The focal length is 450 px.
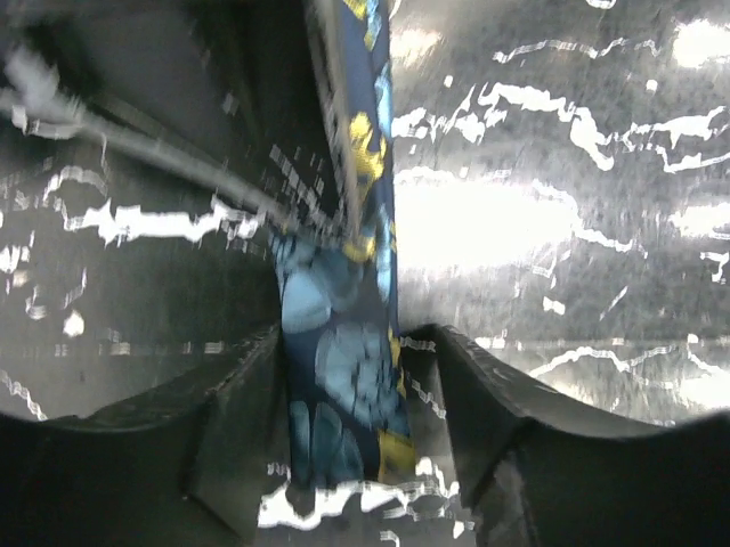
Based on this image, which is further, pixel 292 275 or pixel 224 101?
pixel 292 275

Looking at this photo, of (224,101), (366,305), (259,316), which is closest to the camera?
(224,101)

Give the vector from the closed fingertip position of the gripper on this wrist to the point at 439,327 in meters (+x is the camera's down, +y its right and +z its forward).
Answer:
(-0.002, 0.027, 0.002)

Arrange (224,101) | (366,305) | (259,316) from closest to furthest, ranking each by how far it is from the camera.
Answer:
(224,101), (366,305), (259,316)

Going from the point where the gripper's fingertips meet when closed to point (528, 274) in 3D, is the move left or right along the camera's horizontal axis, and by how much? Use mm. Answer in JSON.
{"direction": "right", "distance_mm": 60}

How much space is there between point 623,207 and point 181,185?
0.155 meters

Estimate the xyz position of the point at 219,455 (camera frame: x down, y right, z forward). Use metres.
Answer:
(0.034, -0.028, 0.086)

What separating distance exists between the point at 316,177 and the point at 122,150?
3.10 inches

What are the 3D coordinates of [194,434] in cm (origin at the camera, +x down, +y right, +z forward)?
(2.6, -2.9, 7.4)

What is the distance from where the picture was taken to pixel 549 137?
0.513ft

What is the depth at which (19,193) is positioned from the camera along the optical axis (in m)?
0.146

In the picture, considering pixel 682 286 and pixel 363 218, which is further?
pixel 682 286

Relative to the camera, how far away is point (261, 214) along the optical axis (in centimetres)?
15.0

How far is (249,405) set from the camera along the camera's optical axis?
0.105m

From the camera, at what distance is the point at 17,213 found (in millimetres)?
146

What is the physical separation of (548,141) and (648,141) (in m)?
0.038

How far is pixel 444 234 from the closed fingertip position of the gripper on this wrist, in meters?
0.045

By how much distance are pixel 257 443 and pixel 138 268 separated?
76 mm

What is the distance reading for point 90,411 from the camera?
0.493 ft

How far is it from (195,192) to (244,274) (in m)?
0.032

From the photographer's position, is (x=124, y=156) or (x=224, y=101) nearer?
(x=224, y=101)

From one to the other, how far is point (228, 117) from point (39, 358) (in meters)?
0.114

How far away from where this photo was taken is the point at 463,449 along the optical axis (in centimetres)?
11.1

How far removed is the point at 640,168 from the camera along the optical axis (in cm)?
15.9

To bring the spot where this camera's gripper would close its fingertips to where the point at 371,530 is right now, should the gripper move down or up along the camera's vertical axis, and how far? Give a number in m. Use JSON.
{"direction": "down", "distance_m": 0.071}

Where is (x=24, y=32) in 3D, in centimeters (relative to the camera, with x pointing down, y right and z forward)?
(-4.5, -6.3, 8.2)

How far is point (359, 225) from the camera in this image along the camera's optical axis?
0.444 feet
